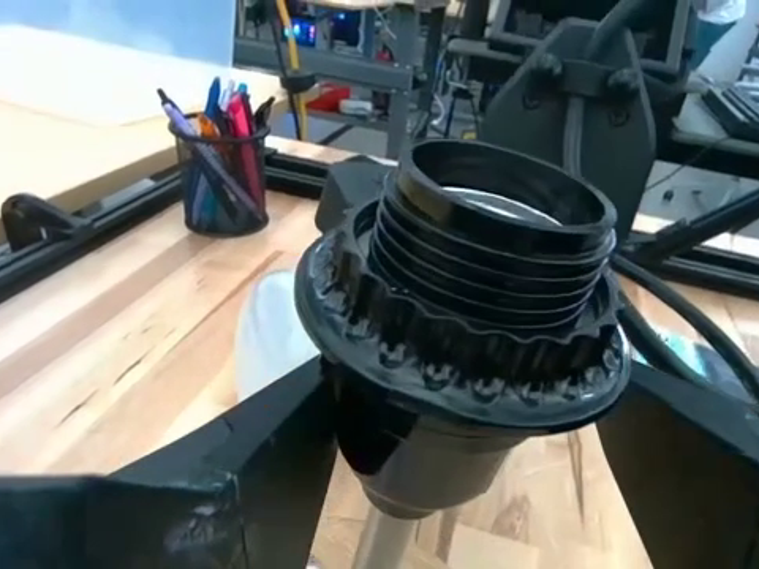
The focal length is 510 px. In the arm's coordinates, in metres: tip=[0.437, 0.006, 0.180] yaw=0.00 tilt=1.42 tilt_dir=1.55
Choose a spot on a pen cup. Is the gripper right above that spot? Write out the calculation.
Pen cup: pixel (220, 160)
Going straight down, the gripper lands: below the picture
Gap right in the picture ≈ -0.181 m
Gap up in the picture ≈ 0.371 m
Picture right, in the arm's axes = (cos(yaw), sin(yaw)) = (cos(0.00), sin(0.00)) = (1.000, 0.000)
Picture up, in the arm's axes = (-sin(yaw), cos(yaw)) = (0.000, 1.000)
Move = gap right × picture right + gap up × picture up = -0.181 × (1.000, 0.000) + 0.371 × (0.000, 1.000) = (-0.181, 0.371) m
Goal = tip + move = (0.437, 0.006) + (-0.181, 0.371) = (0.256, 0.377) m
Distance to move = √((-0.181)² + 0.371²) = 0.413 m
Lined up (within 0.02 m)? 0.413 ≥ 0.02, so no
